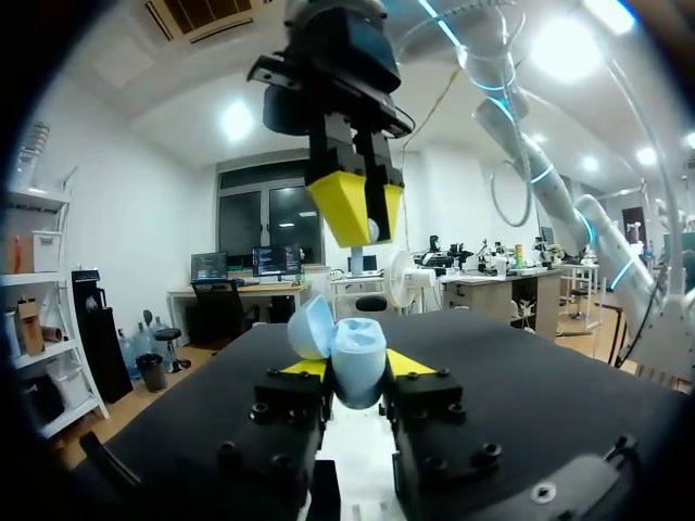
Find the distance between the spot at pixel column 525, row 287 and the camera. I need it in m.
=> Roughly 1.534 m.
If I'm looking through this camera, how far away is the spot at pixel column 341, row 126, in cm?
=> Roughly 10.7 cm.
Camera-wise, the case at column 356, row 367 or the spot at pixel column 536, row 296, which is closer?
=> The case at column 356, row 367.
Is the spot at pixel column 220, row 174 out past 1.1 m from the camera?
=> Yes.
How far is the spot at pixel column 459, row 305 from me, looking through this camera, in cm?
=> Roughly 153.0 cm.
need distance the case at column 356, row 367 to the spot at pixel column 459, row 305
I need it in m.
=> Roughly 1.639 m.
